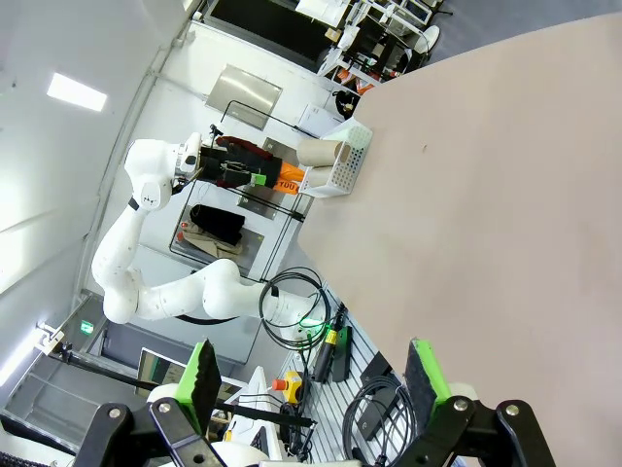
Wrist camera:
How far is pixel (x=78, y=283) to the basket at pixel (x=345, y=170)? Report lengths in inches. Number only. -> 169.6
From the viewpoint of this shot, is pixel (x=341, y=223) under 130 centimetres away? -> yep
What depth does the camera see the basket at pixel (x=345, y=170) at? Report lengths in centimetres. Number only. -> 92.2
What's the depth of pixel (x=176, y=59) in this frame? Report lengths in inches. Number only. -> 143.6
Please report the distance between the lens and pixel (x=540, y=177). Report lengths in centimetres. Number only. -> 36.1
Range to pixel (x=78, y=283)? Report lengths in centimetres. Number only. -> 384.3
